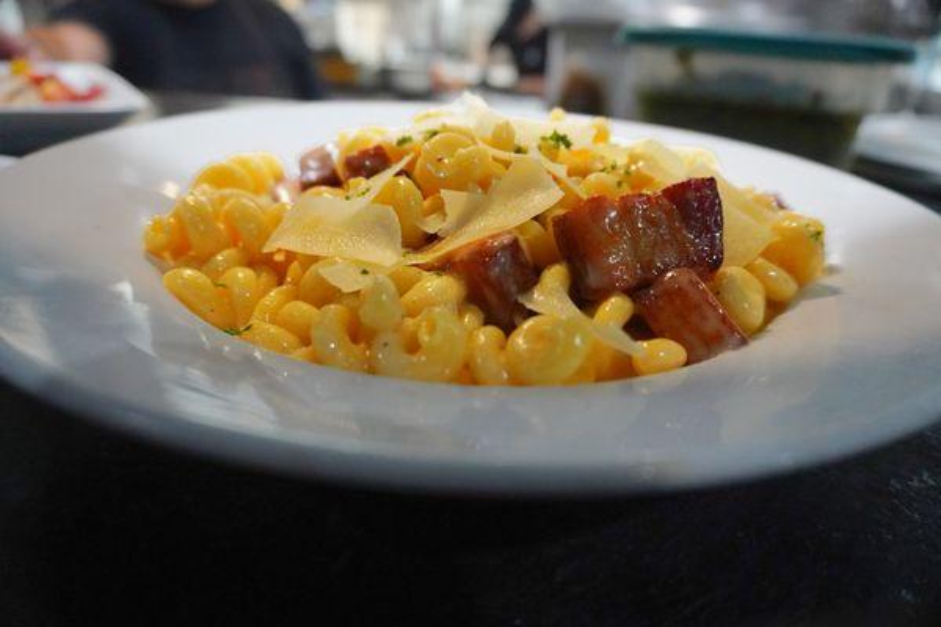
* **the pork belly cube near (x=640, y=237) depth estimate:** 252 mm
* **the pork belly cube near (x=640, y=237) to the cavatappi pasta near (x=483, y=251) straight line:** 35 mm
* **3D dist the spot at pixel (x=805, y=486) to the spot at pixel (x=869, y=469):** 15 mm
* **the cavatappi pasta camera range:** 244 mm
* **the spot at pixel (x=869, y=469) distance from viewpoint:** 235 mm
